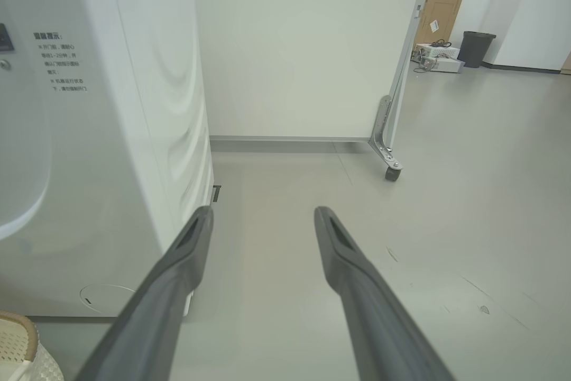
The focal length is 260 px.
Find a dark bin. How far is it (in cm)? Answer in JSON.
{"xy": [476, 46], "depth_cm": 233.5}
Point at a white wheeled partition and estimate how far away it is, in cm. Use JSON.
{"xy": [306, 68], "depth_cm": 67.4}
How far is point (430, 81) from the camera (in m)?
1.82
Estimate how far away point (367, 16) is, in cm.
60.8
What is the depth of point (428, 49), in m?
2.41
